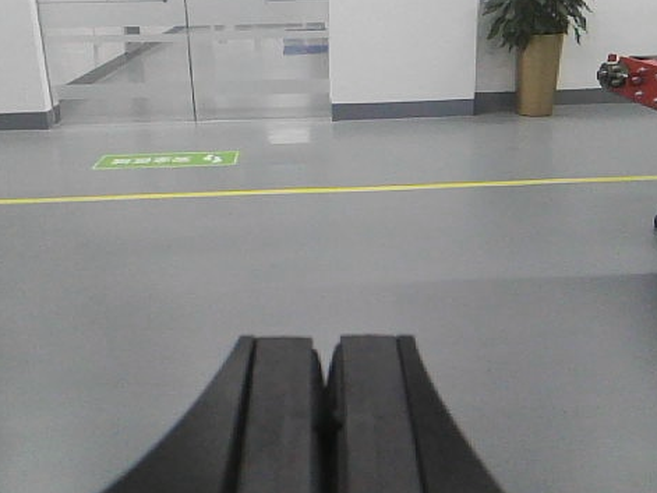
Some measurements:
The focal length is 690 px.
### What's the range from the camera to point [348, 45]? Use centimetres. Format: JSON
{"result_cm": 424.5}

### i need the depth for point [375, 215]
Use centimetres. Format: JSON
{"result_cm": 279.7}

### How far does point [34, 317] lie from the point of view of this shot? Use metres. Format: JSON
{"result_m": 2.053}

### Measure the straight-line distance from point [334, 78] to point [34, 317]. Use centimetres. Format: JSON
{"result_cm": 274.6}

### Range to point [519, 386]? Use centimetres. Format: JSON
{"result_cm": 171.8}

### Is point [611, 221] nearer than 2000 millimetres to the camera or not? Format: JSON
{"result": false}

